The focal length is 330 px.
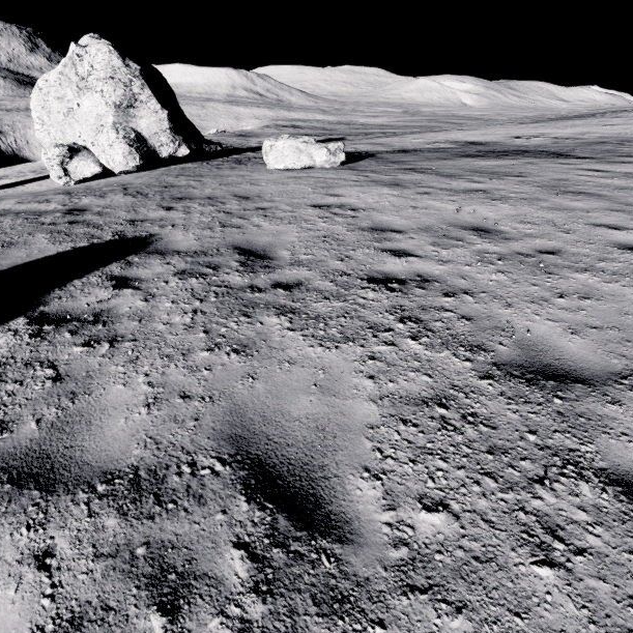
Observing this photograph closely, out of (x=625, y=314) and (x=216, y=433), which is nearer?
(x=216, y=433)

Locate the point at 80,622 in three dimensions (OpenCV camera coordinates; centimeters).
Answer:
(-113, 146, 161)

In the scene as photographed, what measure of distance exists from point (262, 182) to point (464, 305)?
8.75m

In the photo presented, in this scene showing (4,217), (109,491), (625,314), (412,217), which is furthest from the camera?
(4,217)

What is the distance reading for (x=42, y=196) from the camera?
10.9 meters

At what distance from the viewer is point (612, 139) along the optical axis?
15.2m

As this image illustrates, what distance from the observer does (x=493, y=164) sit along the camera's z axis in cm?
1184

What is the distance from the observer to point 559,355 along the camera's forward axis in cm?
312

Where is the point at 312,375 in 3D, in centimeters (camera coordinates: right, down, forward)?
(-4, 53, 302)

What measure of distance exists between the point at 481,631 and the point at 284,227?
20.4 feet

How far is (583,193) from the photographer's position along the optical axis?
791 cm

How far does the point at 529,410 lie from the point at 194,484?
2534 mm

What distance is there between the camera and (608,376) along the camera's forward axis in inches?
113

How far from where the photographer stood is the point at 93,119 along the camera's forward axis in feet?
49.3

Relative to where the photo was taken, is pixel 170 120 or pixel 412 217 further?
pixel 170 120

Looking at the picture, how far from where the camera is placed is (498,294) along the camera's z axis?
13.4ft

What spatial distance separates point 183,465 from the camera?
2.29 m

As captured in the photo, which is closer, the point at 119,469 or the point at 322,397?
the point at 119,469

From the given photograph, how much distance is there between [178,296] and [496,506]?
3948 millimetres

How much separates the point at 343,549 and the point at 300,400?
113 centimetres

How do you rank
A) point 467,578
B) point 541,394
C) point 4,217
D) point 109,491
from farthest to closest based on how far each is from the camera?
point 4,217 > point 541,394 > point 109,491 > point 467,578

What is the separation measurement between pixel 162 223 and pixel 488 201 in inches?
289

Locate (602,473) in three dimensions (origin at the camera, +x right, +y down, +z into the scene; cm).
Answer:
(186, 102, 215)
